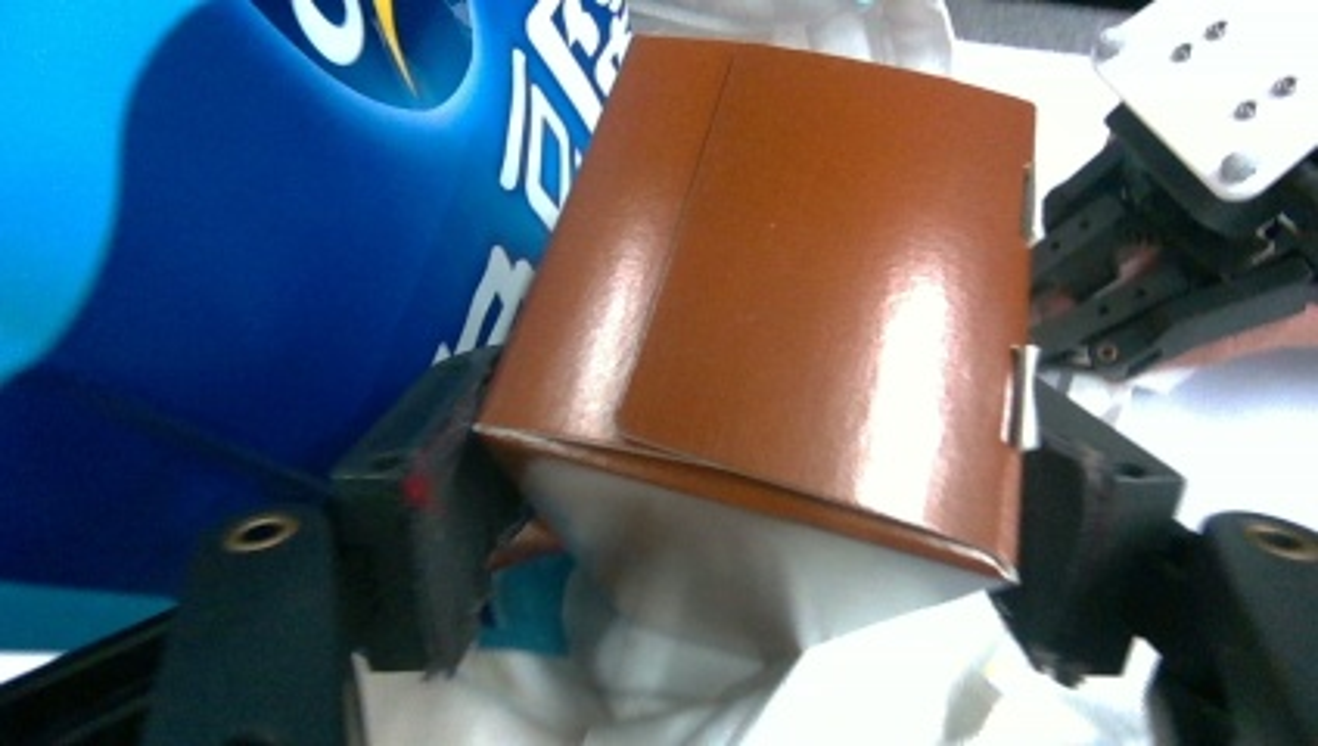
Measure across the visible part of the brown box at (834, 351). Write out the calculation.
Actual size ~ 5.4 cm
Endpoints: (512, 334), (1012, 361)
Apparent size = sqrt((1012 - 512)**2 + (361 - 334)**2) = 501 px
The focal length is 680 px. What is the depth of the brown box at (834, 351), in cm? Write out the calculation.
Depth = focal length * actual size / apparent size = 680 * 5.4 / 501 = 7.3 cm
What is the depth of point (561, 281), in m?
0.077
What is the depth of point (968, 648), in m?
0.154
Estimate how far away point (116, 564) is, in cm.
5.0
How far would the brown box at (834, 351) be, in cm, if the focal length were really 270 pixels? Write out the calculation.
Depth = focal length * actual size / apparent size = 270 * 5.4 / 501 = 2.9 cm
